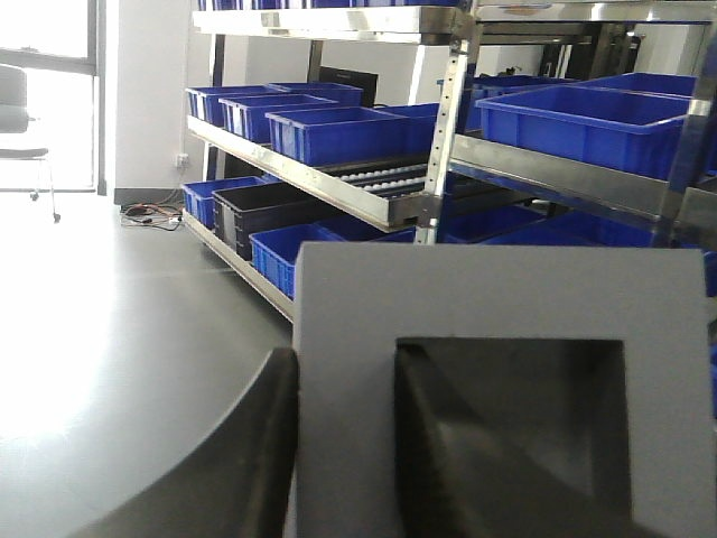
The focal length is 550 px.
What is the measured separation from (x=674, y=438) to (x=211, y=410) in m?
1.84

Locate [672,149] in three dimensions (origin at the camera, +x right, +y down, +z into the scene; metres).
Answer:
(0.676, -0.198, 1.154)

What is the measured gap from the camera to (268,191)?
9.082 feet

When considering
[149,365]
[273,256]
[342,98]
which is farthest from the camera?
[342,98]

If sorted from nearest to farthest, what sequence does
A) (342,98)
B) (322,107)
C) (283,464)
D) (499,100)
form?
1. (283,464)
2. (499,100)
3. (322,107)
4. (342,98)

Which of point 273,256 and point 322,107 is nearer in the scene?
point 273,256

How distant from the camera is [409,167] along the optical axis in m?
2.15

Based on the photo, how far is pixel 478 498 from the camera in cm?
6.6

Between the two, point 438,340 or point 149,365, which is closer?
point 438,340

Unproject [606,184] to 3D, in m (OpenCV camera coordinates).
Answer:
(0.563, -0.131, 1.202)

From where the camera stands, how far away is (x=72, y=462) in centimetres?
151.8

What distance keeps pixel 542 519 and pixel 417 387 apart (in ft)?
0.12

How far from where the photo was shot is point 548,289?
110 mm

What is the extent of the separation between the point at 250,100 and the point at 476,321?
2653mm

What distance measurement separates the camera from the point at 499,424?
0.13m

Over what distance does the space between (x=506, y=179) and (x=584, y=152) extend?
22.2 cm

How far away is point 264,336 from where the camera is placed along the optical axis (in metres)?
2.32

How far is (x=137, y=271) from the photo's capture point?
2810 millimetres

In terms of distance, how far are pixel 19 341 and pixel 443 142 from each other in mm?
1699

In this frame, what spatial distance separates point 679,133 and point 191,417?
1.54 meters

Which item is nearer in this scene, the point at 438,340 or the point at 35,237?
the point at 438,340

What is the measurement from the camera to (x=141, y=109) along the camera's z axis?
12.438 feet

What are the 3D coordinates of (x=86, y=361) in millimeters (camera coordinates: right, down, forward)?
(-933, 419, 2003)
